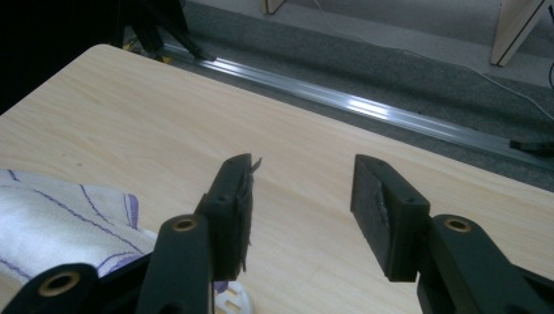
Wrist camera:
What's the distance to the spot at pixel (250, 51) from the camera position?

1430 millimeters or so.

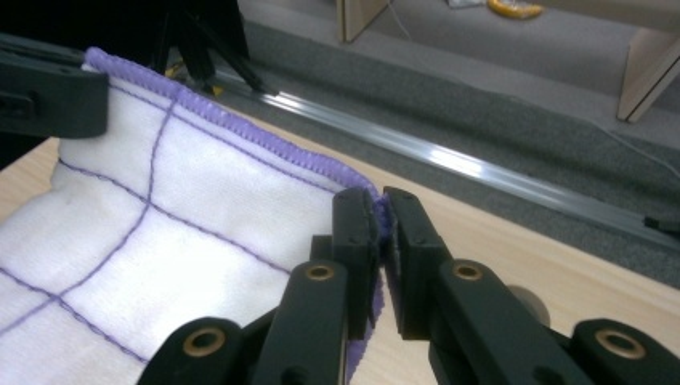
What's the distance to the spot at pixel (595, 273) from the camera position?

303 millimeters or so.

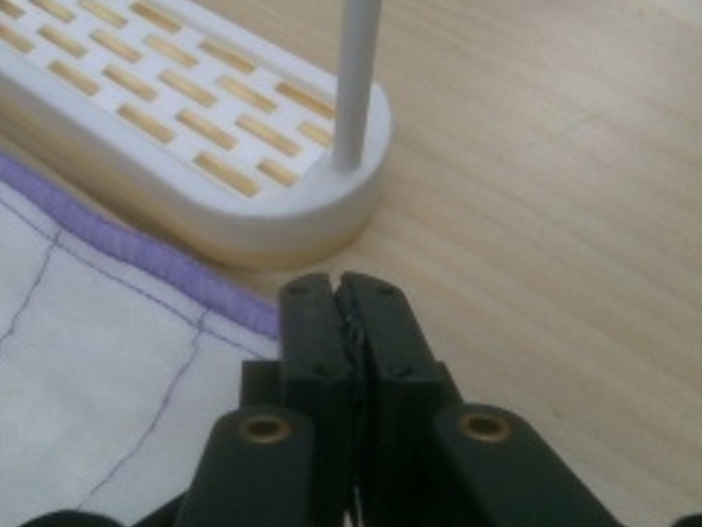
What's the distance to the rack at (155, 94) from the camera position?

188 millimeters or so.

